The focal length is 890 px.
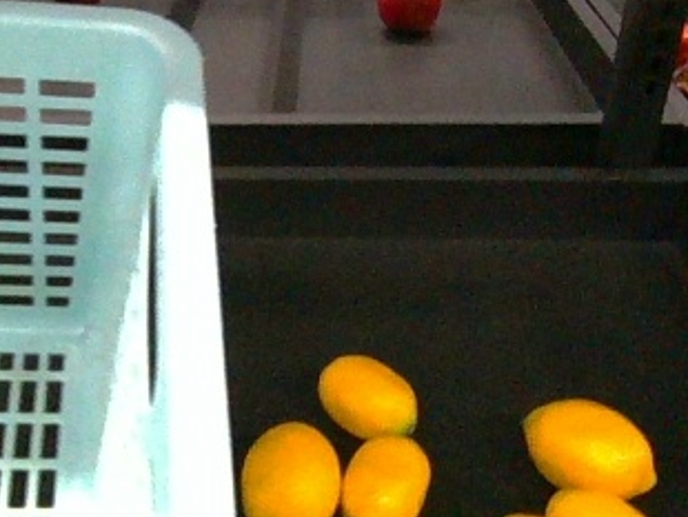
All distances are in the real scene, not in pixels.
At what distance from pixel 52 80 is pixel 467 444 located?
1.264 feet

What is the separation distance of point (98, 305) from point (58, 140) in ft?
0.339

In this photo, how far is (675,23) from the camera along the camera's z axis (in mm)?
833

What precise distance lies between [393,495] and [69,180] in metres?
0.272

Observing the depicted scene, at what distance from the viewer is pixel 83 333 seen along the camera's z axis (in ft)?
1.587

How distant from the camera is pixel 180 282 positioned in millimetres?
289

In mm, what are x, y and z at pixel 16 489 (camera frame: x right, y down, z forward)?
(-158, 112, 412)

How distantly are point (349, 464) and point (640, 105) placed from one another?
1.650 feet

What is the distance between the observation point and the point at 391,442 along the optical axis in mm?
572

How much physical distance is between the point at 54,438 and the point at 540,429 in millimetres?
340

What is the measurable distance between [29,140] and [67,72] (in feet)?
0.135

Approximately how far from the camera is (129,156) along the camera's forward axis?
0.413 meters

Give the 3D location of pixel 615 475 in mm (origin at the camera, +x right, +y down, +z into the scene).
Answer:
(176, 142, 587)

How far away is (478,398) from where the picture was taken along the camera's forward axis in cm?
67.4

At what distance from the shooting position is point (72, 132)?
405mm

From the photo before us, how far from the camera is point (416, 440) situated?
61.8 centimetres

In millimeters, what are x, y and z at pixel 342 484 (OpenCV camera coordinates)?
(-1, 140, 544)

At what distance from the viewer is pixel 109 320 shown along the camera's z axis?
47.6cm
